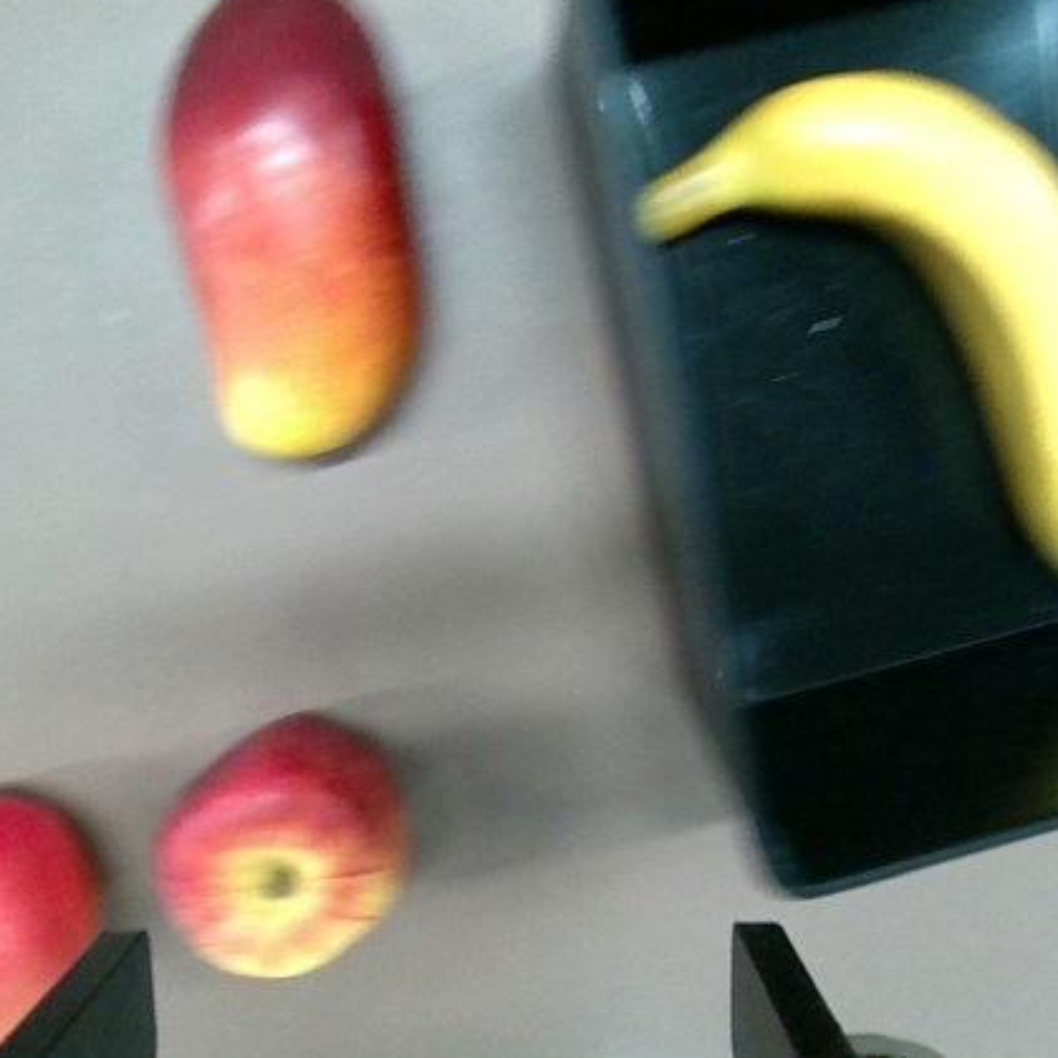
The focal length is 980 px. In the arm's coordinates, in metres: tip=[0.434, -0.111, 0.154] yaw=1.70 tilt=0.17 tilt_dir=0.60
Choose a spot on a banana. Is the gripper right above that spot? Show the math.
Banana: at (897, 152)
Where the gripper would land: (438, 649)
Error right in the picture ~ 0.130 m
Error up in the picture ~ 0.147 m
Picture right, in the arm's axes = (cos(yaw), sin(yaw)) = (cos(1.70), sin(1.70)) = (-0.129, 0.992)
Picture up, in the arm's axes = (-sin(yaw), cos(yaw)) = (-0.992, -0.129)
Move = error right * picture right + error up * picture up = 0.130 * (-0.129, 0.992) + 0.147 * (-0.992, -0.129) = (-0.163, 0.110) m
Goal = tip + move = (0.434, -0.111) + (-0.163, 0.110) = (0.271, -0.001) m
Length of the move = sqrt((-0.163)**2 + 0.110**2) = 0.197 m
Lined up (within 0.02 m)? 0.197 >= 0.02, so no
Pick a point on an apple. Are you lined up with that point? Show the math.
Apple: at (281, 852)
Where the gripper would land: (438, 649)
Error right in the picture ~ -0.045 m
Error up in the picture ~ -0.036 m
Picture right, in the arm's axes = (cos(yaw), sin(yaw)) = (cos(1.70), sin(1.70)) = (-0.129, 0.992)
Picture up, in the arm's axes = (-sin(yaw), cos(yaw)) = (-0.992, -0.129)
Move = error right * picture right + error up * picture up = -0.045 * (-0.129, 0.992) + (-0.036) * (-0.992, -0.129) = (0.042, -0.040) m
Goal = tip + move = (0.434, -0.111) + (0.042, -0.040) = (0.476, -0.151) m
Length of the move = sqrt(0.042**2 + (-0.040)**2) = 0.058 m
Lined up (within 0.02 m)? 0.058 >= 0.02, so no
